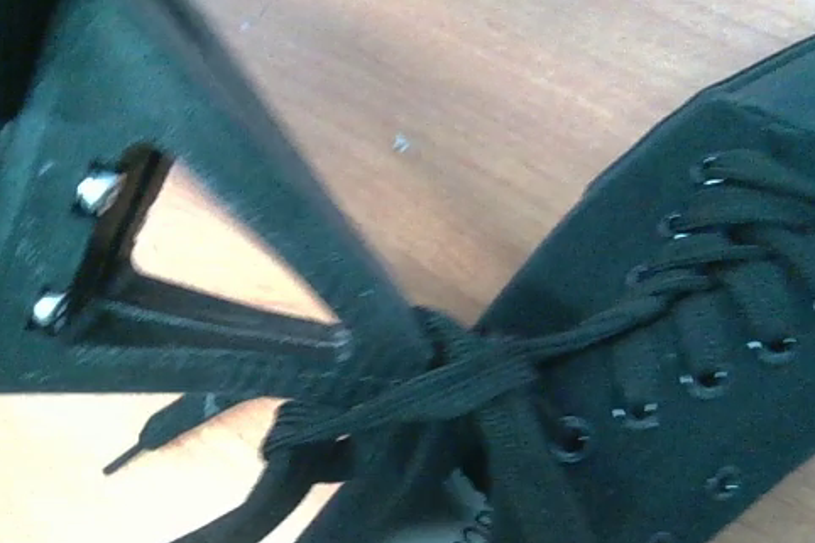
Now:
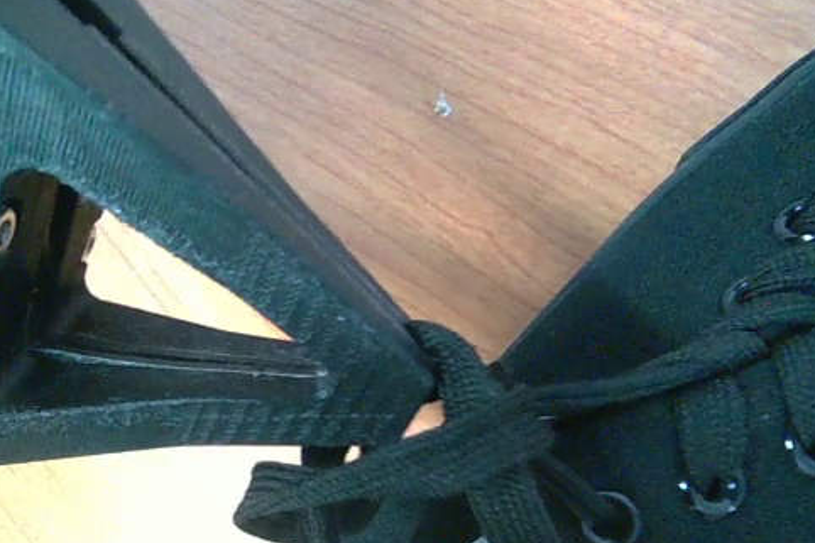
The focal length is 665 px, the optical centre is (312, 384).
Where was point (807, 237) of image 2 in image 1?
[681, 235]
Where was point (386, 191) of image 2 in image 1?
[354, 210]
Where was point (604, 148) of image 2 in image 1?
[530, 180]
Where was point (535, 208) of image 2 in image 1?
[477, 226]
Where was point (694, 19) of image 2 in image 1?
[594, 87]
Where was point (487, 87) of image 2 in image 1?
[437, 130]
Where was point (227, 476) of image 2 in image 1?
[213, 449]
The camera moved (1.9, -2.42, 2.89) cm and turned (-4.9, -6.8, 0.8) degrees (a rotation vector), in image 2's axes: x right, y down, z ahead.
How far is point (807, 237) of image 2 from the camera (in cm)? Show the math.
In image 1: (681, 235)
Lens distortion: small
With the camera's turn undone = (681, 235) rotated by (4.9, 6.8, -0.8) degrees = (800, 153)
Parallax in y = 153 - 237 = -84 px
Pixels from centre = 153 - 384 = -231 px
Depth = (focal length * move down - pixels from centre * move ahead) / parallax = (665 * (-2.42) - (-231) * 2.89) / (-84) = (-1609.3 - (-667.59)) / (-84) = -941.71 / (-84) = 11.2 cm
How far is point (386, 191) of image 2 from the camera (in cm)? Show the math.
In image 1: (354, 210)
Lens distortion: small
With the camera's turn undone = (354, 210) rotated by (4.9, 6.8, -0.8) degrees = (434, 143)
Parallax in x = 434 - 386 = 48 px
Pixels from centre = 434 - 312 = 122 px
Depth = (focal length * move right - pixels from centre * move ahead) / parallax = (665 * 1.9 - 122 * 2.89) / 48 = (1263.5 - 352.58) / 48 = 910.92 / 48 = 19.0 cm
